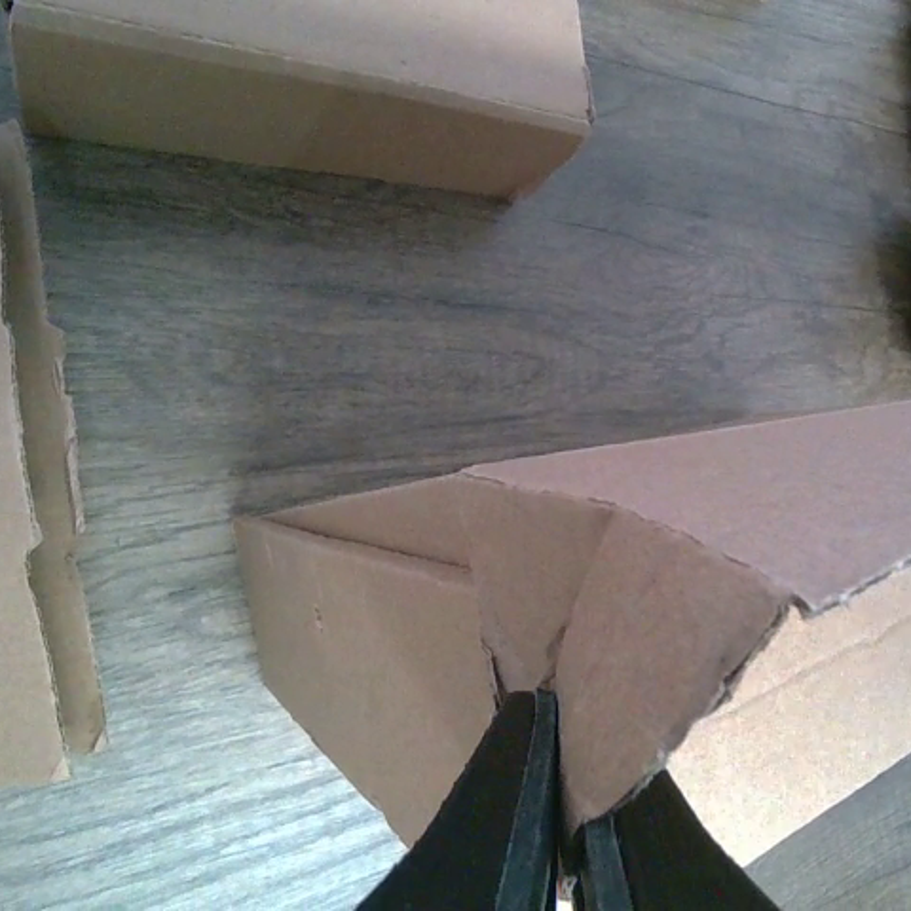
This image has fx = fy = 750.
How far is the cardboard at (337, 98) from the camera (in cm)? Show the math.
Physical size ≈ 18.3 cm
Edge pixels: (21, 98), (589, 98)
Size in the image = 589 - 21 = 568 px
Distance = focal length × physical size / size in the image = 750 × 18.3 / 568 = 24.2 cm
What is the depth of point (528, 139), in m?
0.28
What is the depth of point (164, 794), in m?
0.24
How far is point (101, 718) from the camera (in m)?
0.20
